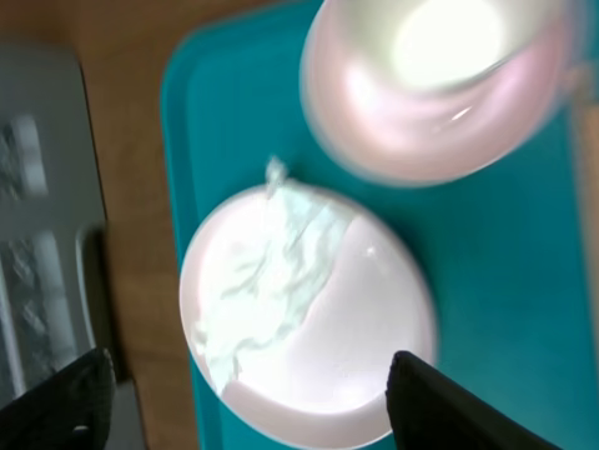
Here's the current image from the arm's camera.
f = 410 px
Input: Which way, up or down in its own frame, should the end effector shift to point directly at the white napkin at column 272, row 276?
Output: The gripper should go down.
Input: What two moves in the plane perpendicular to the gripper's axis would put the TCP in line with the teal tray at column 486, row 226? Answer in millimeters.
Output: Go 139 mm right and 29 mm down.
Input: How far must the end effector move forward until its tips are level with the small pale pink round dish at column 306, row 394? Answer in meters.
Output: It's 0.154 m.
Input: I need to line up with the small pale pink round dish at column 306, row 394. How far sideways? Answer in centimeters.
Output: 4.3 cm right, more or less.
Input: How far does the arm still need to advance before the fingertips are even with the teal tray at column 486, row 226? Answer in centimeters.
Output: 14.3 cm along the approach axis.
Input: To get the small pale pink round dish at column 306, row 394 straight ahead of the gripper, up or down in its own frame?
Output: Move down.
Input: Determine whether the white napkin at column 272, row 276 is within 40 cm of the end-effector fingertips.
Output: yes
